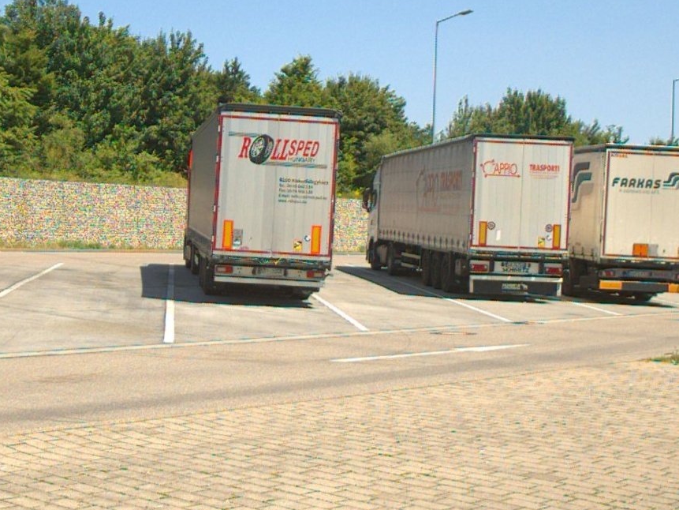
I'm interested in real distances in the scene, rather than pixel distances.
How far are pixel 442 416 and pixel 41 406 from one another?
3412 millimetres

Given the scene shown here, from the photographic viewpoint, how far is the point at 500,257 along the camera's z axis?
32.8 m

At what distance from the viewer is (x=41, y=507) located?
6.45 meters

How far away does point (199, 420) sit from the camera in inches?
371

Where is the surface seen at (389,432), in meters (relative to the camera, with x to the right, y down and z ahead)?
(0.36, 1.23, 9.42)

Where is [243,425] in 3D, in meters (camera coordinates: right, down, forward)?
(-0.71, 1.20, 9.45)

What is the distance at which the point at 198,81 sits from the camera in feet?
205

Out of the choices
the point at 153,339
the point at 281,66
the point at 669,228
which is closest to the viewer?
the point at 153,339

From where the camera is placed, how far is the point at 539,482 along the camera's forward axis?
25.8 feet

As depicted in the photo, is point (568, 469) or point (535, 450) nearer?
point (568, 469)

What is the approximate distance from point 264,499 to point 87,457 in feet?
4.97

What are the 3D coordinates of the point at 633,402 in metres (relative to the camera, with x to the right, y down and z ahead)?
(2.63, 1.26, 11.84)

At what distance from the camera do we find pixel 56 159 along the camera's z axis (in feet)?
171

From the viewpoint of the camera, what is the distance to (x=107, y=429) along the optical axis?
876 centimetres

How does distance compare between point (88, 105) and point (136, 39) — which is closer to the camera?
point (88, 105)

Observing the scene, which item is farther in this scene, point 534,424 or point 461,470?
point 534,424

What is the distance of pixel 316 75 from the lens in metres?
71.1

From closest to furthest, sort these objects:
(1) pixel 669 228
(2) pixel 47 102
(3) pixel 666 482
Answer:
(3) pixel 666 482
(1) pixel 669 228
(2) pixel 47 102

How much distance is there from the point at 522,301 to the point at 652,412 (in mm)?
21531

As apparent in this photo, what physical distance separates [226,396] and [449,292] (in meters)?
23.0

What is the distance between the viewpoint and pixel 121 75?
57496 mm

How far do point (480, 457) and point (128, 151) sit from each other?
49.6 metres

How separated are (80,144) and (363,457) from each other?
48.3 m
